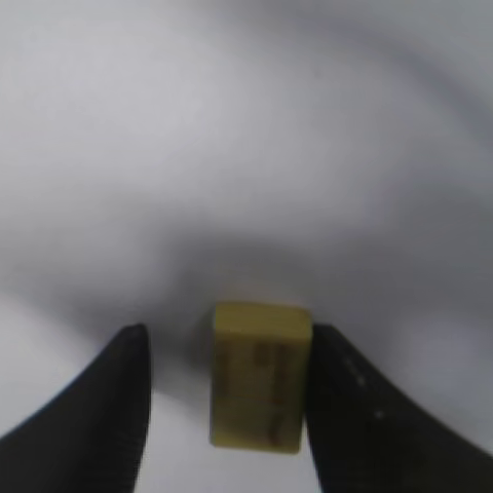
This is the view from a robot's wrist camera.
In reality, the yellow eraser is 2 centimeters wide.
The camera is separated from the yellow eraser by 11 centimeters.
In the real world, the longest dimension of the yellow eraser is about 3 centimeters.
